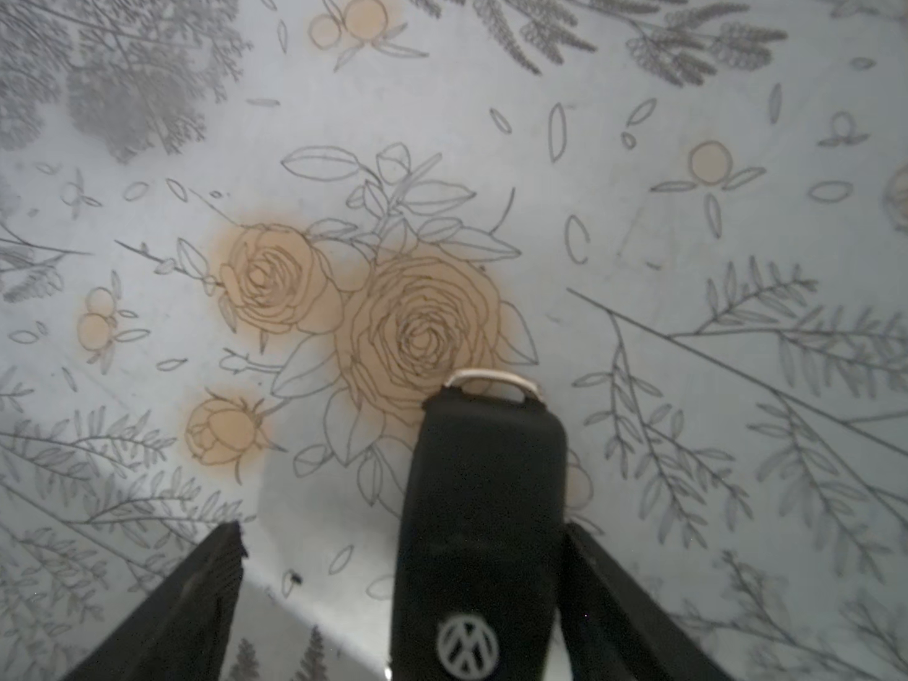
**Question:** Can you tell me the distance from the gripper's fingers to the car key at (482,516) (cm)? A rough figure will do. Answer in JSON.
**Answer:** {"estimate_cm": 3}

